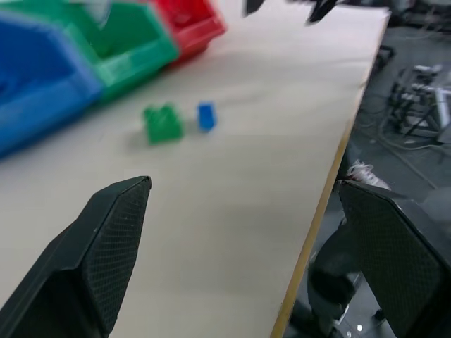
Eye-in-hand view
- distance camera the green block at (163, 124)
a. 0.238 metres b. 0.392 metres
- a. 0.238 metres
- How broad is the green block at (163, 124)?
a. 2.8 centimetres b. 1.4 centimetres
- a. 2.8 centimetres
